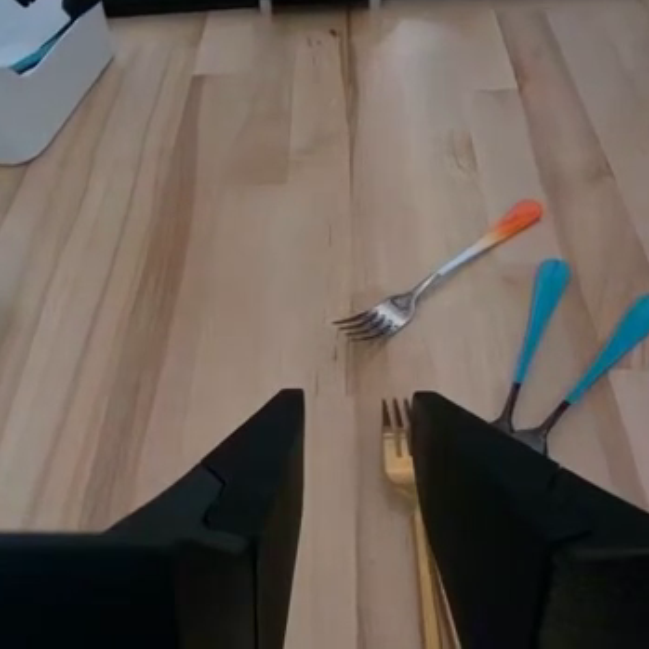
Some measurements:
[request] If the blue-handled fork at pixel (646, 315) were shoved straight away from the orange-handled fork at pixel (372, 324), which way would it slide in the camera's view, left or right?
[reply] Right.
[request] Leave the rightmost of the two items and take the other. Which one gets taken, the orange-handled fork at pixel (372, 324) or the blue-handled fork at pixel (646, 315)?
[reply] The orange-handled fork.
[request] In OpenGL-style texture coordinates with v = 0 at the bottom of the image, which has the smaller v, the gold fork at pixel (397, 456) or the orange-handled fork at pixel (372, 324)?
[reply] The gold fork.
